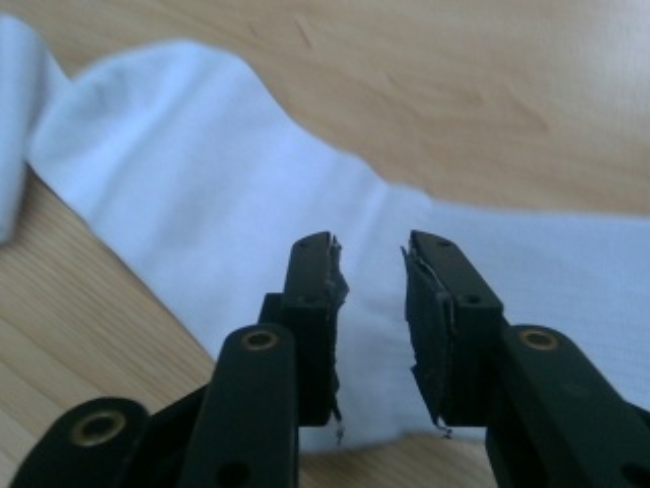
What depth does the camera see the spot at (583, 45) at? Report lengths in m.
The camera is 0.176 m from the spot at (583, 45).

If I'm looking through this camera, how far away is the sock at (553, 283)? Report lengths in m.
0.142 m from the camera.

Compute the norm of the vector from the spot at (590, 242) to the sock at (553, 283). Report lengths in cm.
I get 2.0 cm.

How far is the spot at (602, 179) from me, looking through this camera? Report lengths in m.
Roughly 0.153 m.

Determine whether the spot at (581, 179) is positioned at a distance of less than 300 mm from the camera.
Yep

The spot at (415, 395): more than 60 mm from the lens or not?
Yep

